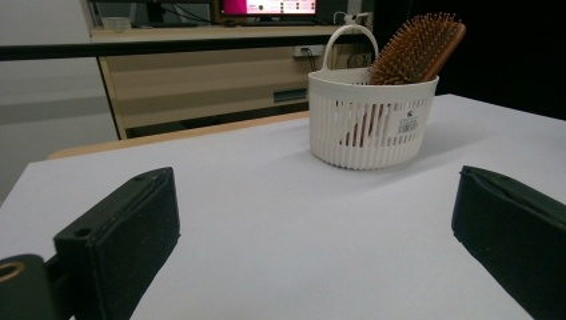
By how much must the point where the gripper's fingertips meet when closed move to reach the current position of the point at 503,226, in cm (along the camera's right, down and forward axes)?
(4.7, 0.9, -4.0)

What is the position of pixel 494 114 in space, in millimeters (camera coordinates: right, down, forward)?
(401, -88, 546)

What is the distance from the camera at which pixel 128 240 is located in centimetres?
6.6

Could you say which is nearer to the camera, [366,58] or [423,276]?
[423,276]

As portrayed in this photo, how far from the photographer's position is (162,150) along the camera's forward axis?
15.87 inches

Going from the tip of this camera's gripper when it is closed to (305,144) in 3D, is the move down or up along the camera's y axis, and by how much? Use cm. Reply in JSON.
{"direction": "up", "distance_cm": 3.0}

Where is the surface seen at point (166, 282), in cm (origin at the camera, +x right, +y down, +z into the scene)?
(-8.1, 8.5, 20.0)

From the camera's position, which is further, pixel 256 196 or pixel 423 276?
pixel 256 196

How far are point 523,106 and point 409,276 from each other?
96.5cm

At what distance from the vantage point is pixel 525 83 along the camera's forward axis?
2.836 feet

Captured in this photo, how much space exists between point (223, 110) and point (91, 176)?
124.0 centimetres

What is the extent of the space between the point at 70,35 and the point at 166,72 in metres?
0.364

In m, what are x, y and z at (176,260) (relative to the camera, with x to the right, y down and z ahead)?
(-0.080, 0.076, 0.218)

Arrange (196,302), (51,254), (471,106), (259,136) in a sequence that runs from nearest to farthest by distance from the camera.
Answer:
1. (196,302)
2. (51,254)
3. (259,136)
4. (471,106)

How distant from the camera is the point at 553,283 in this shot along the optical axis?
63 millimetres

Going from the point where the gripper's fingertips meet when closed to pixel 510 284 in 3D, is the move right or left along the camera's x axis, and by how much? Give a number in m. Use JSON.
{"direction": "right", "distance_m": 0.048}

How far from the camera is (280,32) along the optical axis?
4.758 feet

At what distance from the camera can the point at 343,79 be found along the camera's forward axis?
39.5 cm

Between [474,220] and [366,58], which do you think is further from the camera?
[366,58]

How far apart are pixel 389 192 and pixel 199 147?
25.8 cm

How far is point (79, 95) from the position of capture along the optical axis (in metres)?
1.180

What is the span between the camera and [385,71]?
0.372 meters

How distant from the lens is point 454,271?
0.677 ft

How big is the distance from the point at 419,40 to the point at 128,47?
0.934 meters

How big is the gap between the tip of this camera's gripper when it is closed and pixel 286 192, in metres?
0.192

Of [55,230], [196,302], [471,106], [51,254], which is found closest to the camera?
[196,302]

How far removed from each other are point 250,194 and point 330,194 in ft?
0.271
